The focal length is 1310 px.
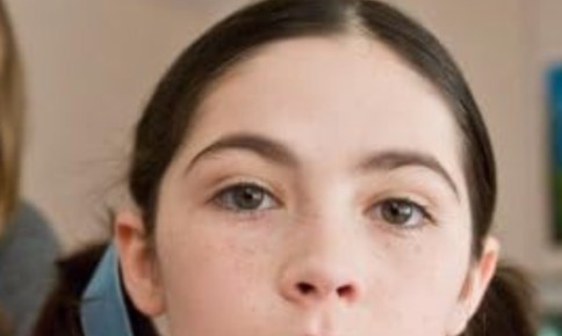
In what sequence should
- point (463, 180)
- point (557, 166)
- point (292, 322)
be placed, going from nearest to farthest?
point (292, 322), point (463, 180), point (557, 166)

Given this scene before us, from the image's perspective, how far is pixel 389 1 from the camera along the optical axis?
2.76ft

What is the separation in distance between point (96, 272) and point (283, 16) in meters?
0.23

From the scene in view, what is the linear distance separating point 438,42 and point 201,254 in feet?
0.70

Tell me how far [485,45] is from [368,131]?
272 centimetres

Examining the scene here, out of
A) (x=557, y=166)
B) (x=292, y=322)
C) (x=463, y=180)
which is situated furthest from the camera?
(x=557, y=166)

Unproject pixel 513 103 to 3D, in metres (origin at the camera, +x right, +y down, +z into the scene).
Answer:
(0.58, -0.16, 3.30)

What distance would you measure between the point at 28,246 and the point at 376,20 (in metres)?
0.67

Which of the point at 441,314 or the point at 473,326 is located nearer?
the point at 441,314

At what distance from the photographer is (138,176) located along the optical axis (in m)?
0.83

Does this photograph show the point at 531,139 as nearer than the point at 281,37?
No

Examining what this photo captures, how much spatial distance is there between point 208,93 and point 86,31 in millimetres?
2985

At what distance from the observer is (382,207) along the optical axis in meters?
0.70

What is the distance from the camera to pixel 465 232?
0.74m

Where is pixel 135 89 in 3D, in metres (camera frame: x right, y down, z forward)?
(-0.43, -0.23, 3.83)

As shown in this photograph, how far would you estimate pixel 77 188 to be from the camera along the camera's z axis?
351 centimetres

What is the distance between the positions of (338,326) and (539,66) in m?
2.74

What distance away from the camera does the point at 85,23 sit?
3.68 metres

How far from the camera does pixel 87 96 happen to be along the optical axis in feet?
12.1

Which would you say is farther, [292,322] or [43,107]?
[43,107]

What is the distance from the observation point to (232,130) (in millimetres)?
723

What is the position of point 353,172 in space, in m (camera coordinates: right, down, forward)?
(0.04, 0.00, 0.69)

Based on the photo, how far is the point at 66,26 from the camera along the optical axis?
11.9ft
